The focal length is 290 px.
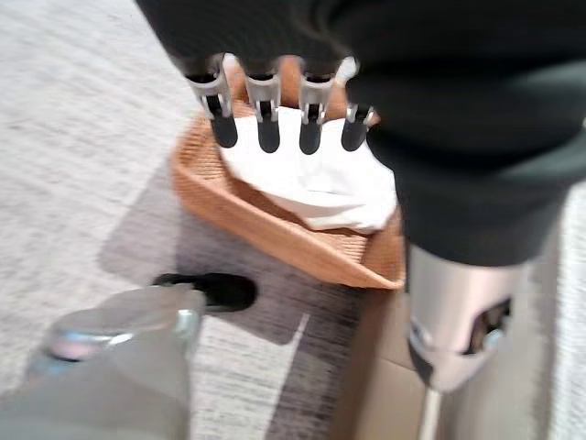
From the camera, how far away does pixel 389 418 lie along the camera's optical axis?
39.8 cm

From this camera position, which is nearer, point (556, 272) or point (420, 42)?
point (420, 42)

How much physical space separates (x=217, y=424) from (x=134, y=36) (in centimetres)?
84.4

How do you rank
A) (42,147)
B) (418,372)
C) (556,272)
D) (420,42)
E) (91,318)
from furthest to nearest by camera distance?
(42,147)
(556,272)
(91,318)
(418,372)
(420,42)

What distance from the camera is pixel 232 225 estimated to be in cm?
52.5

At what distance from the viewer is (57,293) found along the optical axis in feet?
1.68

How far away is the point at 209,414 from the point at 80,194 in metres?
0.49

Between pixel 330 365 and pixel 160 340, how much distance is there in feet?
1.60

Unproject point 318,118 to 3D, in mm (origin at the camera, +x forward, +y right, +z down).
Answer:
(157, 9, -64)

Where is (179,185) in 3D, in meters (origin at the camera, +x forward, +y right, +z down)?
(0.448, -0.188, -0.079)

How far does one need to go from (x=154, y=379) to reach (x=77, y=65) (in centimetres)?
72.4

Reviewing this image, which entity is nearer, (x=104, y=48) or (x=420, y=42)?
(x=420, y=42)

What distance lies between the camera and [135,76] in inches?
24.87

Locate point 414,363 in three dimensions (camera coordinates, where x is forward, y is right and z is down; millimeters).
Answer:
(113, 44, 49)

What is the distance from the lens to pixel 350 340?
662 millimetres

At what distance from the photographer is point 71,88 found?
0.59m

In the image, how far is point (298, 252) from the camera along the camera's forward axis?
0.50 metres

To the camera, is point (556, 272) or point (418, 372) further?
point (556, 272)

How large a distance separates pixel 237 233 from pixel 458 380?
19.22 inches

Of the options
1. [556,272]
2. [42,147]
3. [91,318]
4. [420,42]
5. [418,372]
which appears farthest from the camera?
[42,147]

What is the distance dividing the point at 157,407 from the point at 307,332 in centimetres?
50.7

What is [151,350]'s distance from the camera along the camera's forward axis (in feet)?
0.69

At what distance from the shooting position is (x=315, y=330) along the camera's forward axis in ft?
2.11
